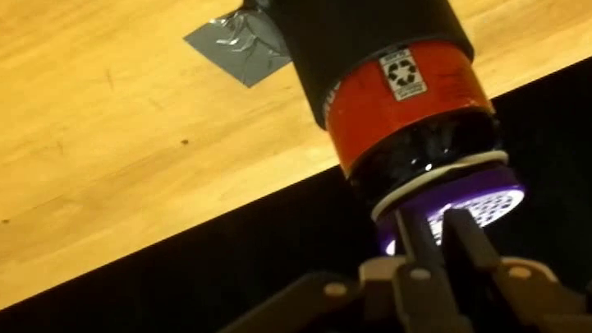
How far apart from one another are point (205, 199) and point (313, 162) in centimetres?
9.4

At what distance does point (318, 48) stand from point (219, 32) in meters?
0.07

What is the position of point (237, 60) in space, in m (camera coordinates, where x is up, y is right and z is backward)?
(0.059, -0.032, -0.339)

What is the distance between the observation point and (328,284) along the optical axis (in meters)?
0.12

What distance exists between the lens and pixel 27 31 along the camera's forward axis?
0.880 feet

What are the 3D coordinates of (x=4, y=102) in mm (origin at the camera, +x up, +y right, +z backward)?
(32, -144, -307)

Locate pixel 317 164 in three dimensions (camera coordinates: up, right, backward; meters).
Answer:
(0.002, 0.019, -0.514)

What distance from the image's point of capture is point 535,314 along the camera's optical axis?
0.356ft

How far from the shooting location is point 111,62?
0.31m

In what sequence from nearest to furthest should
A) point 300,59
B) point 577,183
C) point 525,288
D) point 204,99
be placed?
1. point 525,288
2. point 300,59
3. point 204,99
4. point 577,183

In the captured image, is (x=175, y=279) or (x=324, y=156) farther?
(x=175, y=279)

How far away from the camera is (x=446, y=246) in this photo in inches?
6.60

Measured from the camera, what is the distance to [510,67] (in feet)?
1.55

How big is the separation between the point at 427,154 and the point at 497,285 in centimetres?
11.3

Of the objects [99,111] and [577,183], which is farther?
[577,183]

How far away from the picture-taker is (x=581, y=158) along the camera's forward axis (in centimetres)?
84.8

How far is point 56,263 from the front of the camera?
51.6cm

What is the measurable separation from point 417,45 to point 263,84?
0.14m

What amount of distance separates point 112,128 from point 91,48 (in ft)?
0.26

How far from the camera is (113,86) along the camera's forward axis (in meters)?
0.33

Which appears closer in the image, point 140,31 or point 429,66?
point 429,66

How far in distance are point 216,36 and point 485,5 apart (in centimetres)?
17.5

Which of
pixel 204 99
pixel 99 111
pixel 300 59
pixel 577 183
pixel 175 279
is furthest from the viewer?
pixel 175 279
